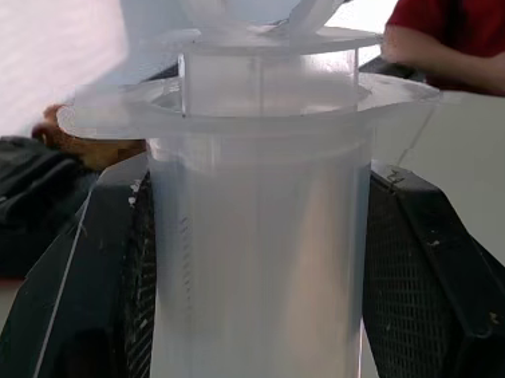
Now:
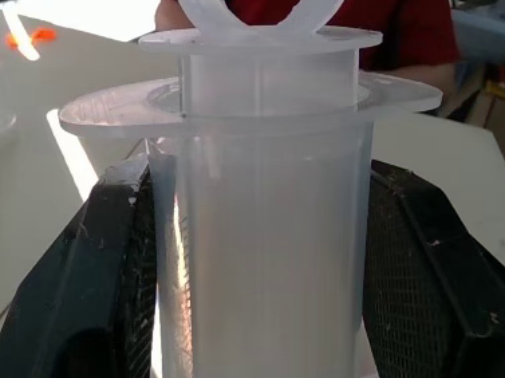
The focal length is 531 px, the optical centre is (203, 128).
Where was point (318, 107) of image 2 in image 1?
moved
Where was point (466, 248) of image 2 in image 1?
on the gripper
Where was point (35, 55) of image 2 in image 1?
hidden
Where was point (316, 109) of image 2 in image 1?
moved
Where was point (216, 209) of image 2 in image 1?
moved
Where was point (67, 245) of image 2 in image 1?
on the gripper
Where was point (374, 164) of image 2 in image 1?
on the gripper
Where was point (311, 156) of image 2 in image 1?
moved
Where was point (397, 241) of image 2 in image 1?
on the gripper
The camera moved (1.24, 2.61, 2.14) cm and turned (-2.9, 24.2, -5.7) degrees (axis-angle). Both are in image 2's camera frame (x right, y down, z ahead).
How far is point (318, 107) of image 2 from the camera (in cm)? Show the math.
In image 1: it moved, so can't triangulate
Estimated depth ≈ 7.9 cm
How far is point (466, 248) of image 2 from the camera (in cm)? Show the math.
In image 1: it moves with the camera, so can't triangulate
Estimated depth ≈ 6.7 cm
